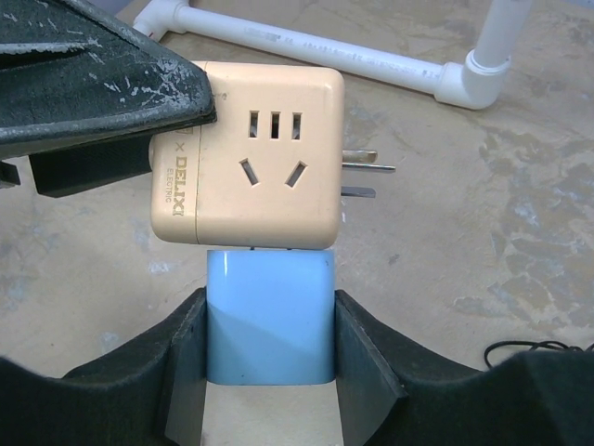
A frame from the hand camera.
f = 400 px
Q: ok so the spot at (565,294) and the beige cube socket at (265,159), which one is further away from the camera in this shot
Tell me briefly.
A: The spot at (565,294) sits farther back.
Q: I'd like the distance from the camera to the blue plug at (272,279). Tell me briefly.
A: I'd estimate 12.5 centimeters.
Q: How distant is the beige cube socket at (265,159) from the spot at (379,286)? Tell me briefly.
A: Somewhere around 20.9 centimeters.
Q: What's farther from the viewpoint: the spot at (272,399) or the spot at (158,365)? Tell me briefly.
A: The spot at (272,399) is further away.
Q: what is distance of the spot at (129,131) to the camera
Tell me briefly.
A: It's 10.6 centimeters away.
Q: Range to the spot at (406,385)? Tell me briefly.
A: It's about 6.5 centimeters away.
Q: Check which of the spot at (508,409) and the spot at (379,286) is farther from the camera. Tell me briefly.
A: The spot at (379,286).
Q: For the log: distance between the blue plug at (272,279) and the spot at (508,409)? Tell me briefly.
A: Looks like 8.8 centimeters.
